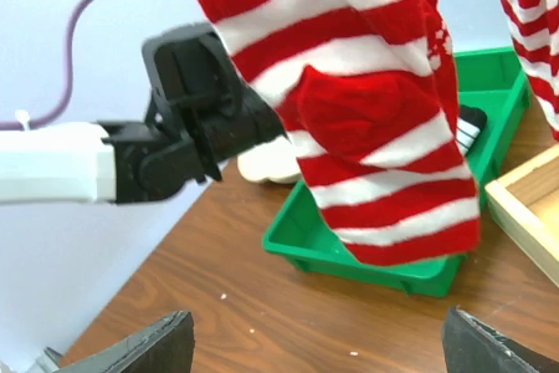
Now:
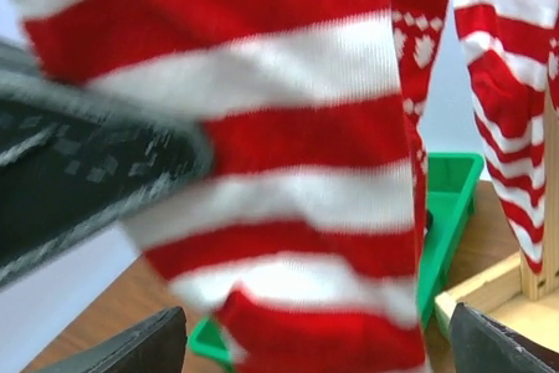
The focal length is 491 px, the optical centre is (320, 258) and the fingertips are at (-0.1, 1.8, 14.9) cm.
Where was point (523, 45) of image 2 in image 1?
out of view
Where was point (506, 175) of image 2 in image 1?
[528, 49]
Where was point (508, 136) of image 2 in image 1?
[526, 6]
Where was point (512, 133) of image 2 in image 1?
[529, 3]
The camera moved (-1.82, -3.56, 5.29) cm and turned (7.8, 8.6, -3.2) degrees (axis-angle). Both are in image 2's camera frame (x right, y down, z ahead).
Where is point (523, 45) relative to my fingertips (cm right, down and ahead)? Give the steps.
Match in image 1: out of view, so can't triangulate
Depth ≈ 24.8 cm
Right of the camera ≈ 10.4 cm
Down from the camera ≈ -10.9 cm
Offset = (right, down, depth) - fingertips = (10.4, -10.9, 24.8) - (-0.1, 1.8, 14.9) = (10.5, -12.7, 9.9) cm
Between the fingers? no
